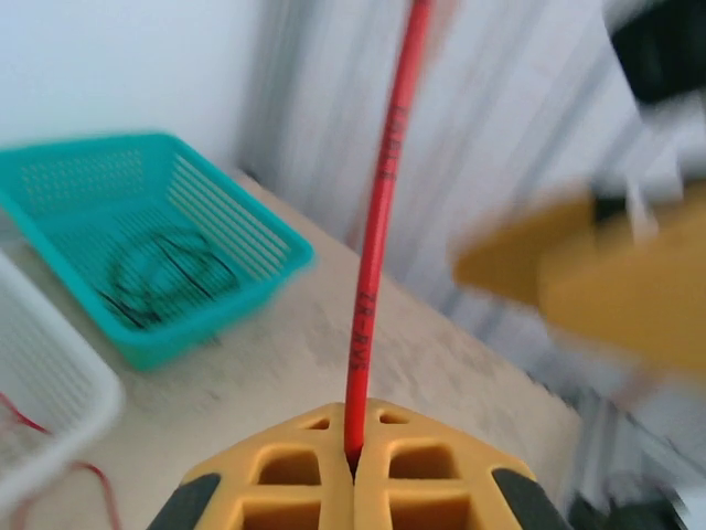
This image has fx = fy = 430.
Relative to the camera, point 320,192 sits at a depth of 84.5 cm.
Point 249,311 lies at roughly 55.6 cm from the camera.
The distance separating point 574,53 and point 338,55 is roughly 36.2 cm.
